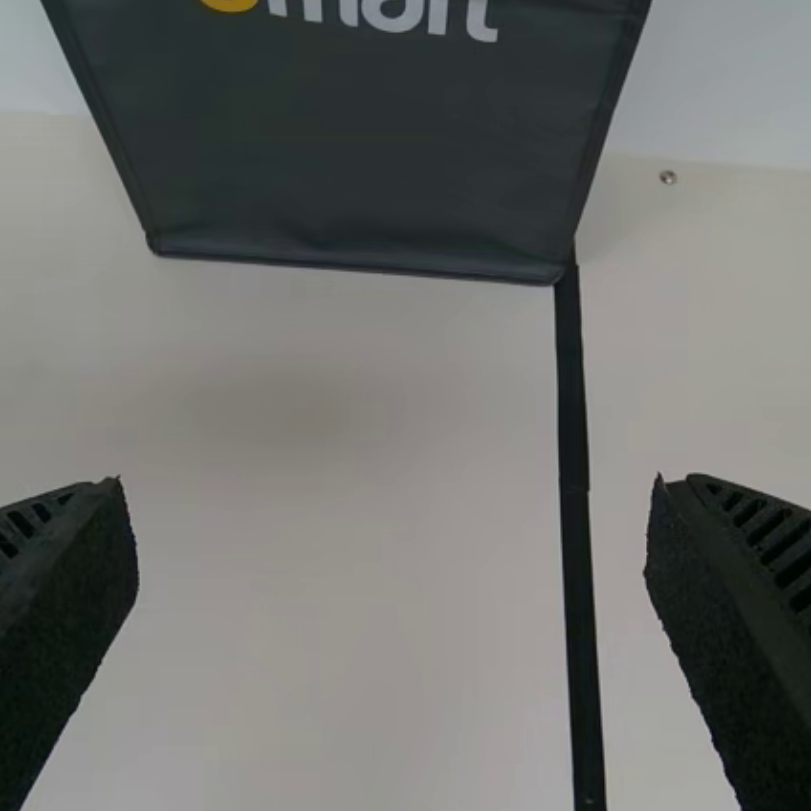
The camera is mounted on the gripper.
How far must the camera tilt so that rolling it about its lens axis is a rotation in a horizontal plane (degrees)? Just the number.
29
